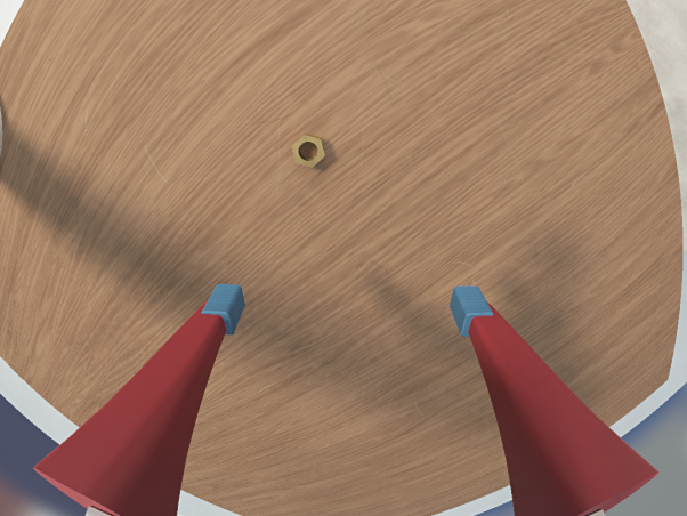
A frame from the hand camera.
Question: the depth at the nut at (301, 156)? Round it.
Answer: 7 in

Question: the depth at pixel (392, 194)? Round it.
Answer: 7 in

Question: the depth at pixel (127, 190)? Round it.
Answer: 7 in

